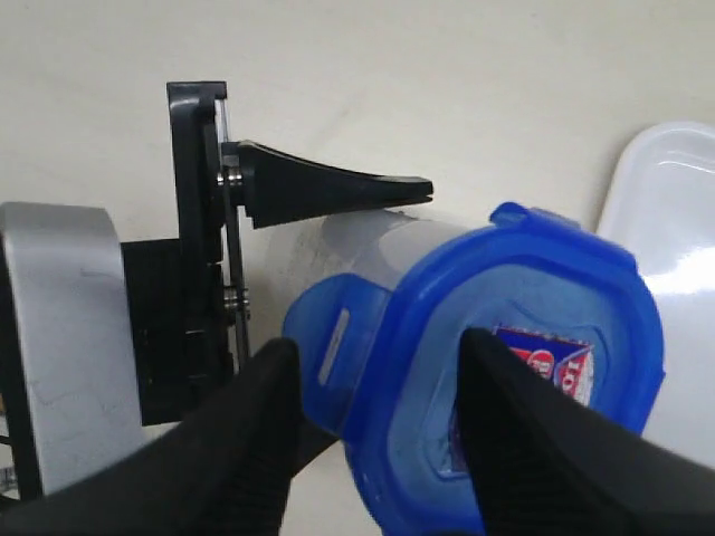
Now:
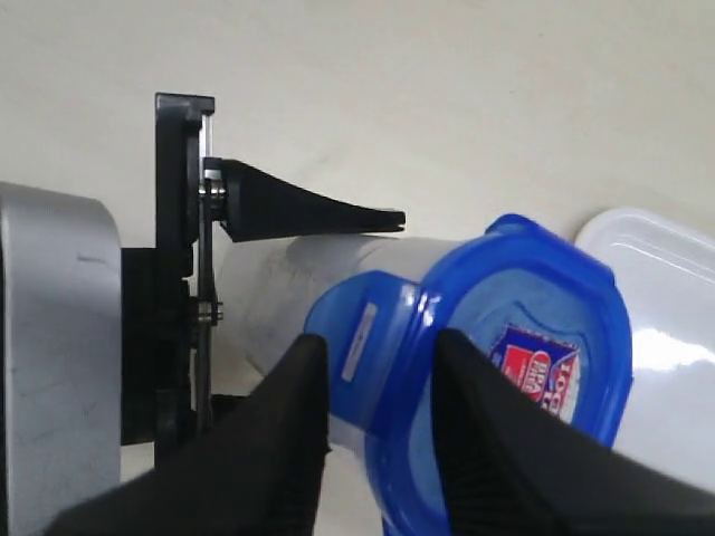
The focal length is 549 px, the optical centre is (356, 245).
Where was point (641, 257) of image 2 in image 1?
[693, 173]
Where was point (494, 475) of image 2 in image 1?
on the gripper
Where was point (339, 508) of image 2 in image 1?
hidden
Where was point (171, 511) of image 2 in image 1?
on the gripper
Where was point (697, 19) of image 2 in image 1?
out of view
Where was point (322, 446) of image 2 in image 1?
on the gripper
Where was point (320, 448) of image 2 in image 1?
on the gripper
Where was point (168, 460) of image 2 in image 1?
on the gripper
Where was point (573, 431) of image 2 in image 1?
on the gripper
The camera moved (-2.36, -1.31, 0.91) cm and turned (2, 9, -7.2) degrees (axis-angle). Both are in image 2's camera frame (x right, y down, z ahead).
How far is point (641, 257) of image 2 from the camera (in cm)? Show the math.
Same point in image 1: (693, 173)
Lens distortion: small
Corrected for the turn = (693, 173) rotated by (-2, -9, 7.2) degrees = (588, 231)
Parallax in x = 588 - 641 = -53 px
Pixels from centre = 588 - 356 = 232 px
Depth = (focal length · move right - pixels from centre · move ahead) / parallax = (549 · (-2.36) - 232 · 0.91) / (-53) = (-1295.64 - 211.12) / (-53) = -1506.76 / (-53) = 28.4 cm
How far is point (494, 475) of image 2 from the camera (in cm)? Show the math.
Same point in image 1: it moves with the camera, so can't triangulate
Depth ≈ 6.9 cm
